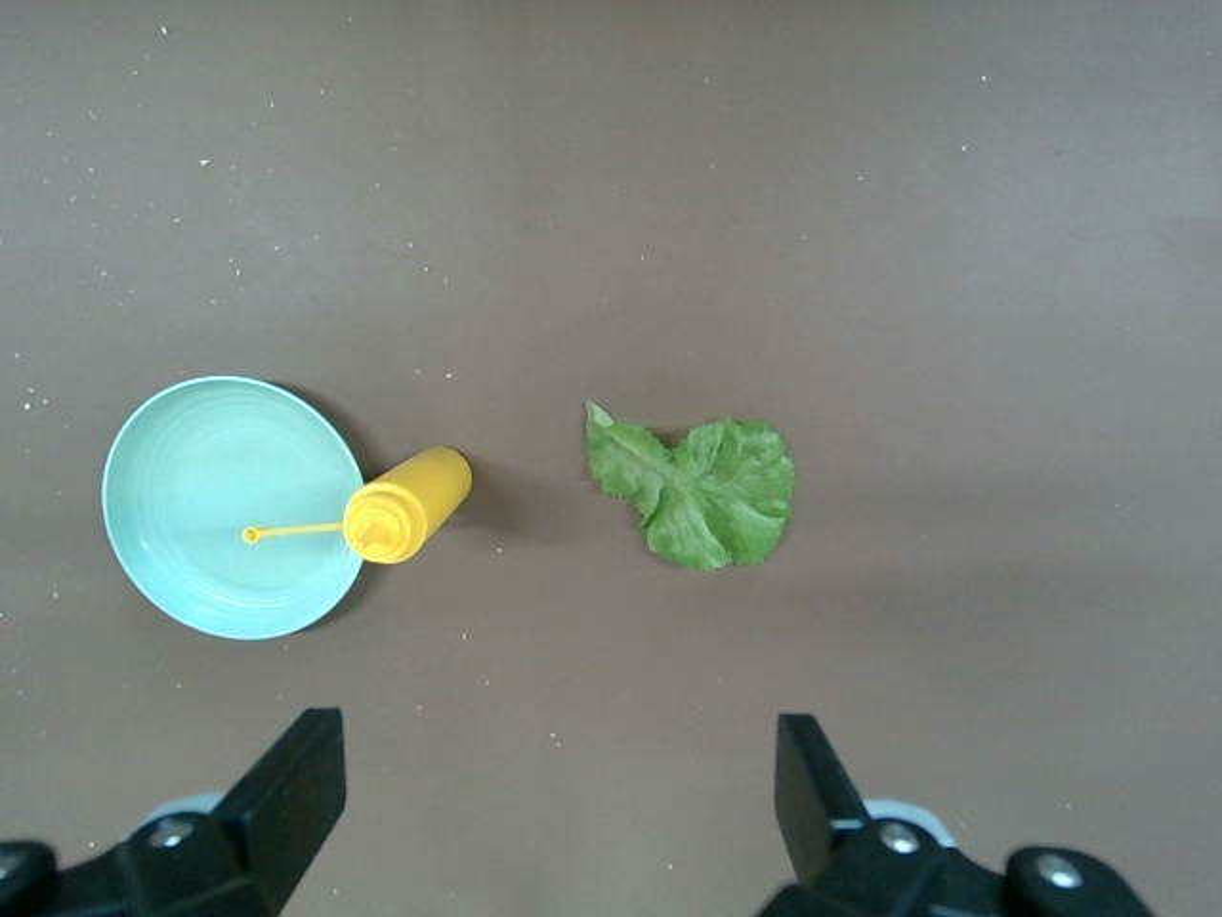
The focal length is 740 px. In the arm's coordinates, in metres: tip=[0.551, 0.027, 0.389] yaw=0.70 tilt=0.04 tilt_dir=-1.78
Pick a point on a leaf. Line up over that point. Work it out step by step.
Leaf: pixel (711, 495)
Going straight down, the gripper lands at: (614, 468)
Error right in the image ≈ 0.071 m
Error up in the image ≈ -0.021 m
Image right, in the arm's axes = (cos(yaw), sin(yaw)) = (cos(0.70), sin(0.70)) = (0.765, 0.644)
Image up, in the arm's axes = (-sin(yaw), cos(yaw)) = (-0.644, 0.765)
Move = error right × image right + error up × image up = 0.071 × (0.765, 0.644) + (-0.021) × (-0.644, 0.765) = (0.068, 0.030) m
Target = tip + move = (0.551, 0.027) + (0.068, 0.030) = (0.619, 0.057) m
Distance to move = √(0.068² + 0.030²) = 0.074 m
Lined up to begin with (within 0.02 m)? 0.074 ≥ 0.02, so no
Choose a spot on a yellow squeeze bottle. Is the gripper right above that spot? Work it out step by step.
Yellow squeeze bottle: pixel (405, 505)
Going straight down, the gripper lands at: (614, 468)
Error right in the image ≈ -0.111 m
Error up in the image ≈ 0.002 m
Image right, in the arm's axes = (cos(yaw), sin(yaw)) = (cos(0.70), sin(0.70)) = (0.765, 0.644)
Image up, in the arm's axes = (-sin(yaw), cos(yaw)) = (-0.644, 0.765)
Move = error right × image right + error up × image up = -0.111 × (0.765, 0.644) + 0.002 × (-0.644, 0.765) = (-0.086, -0.070) m
Target = tip + move = (0.551, 0.027) + (-0.086, -0.070) = (0.465, -0.043) m
Distance to move = √((-0.086)² + (-0.070)²) = 0.111 m
Lined up (within 0.02 m)? 0.111 ≥ 0.02, so no
